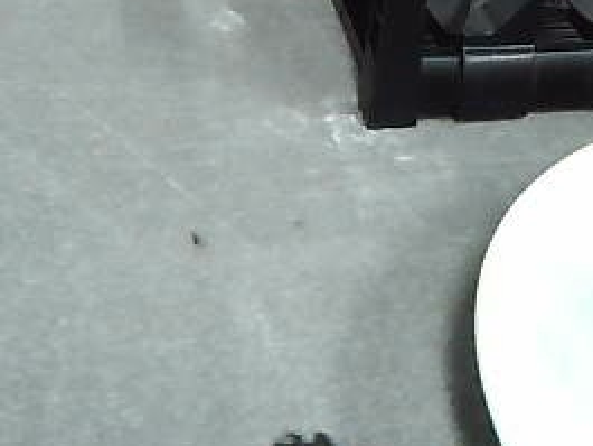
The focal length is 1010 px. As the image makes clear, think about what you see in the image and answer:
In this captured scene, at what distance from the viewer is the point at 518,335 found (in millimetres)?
234

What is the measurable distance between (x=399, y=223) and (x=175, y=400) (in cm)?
8.6

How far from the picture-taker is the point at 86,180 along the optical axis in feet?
0.933

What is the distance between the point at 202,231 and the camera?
273 millimetres

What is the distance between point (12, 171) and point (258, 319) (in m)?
0.087

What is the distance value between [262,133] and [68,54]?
72 mm

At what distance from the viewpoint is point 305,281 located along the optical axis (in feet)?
0.861

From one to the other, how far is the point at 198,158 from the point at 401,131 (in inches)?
2.53

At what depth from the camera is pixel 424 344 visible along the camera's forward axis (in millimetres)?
249

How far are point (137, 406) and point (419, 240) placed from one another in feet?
0.304

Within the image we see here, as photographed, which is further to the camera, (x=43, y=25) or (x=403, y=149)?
(x=43, y=25)

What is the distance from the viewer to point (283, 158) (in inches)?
11.78

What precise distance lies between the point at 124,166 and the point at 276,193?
0.145 feet

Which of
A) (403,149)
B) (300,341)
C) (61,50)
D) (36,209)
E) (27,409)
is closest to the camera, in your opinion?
(27,409)

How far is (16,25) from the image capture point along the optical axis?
340 mm

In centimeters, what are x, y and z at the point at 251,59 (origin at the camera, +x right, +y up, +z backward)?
(-1.5, 5.4, -33.6)

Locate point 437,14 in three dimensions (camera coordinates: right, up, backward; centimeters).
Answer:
(4.4, 6.5, -32.1)

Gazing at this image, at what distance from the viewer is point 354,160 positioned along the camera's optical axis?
30.1cm

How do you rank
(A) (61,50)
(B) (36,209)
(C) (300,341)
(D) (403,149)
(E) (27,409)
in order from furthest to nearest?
(A) (61,50) → (D) (403,149) → (B) (36,209) → (C) (300,341) → (E) (27,409)

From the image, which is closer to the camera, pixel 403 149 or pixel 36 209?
pixel 36 209

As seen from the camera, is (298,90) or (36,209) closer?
(36,209)

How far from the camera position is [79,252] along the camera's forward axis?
0.865 feet

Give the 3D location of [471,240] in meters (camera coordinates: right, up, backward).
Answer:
(0.048, -0.005, -0.279)
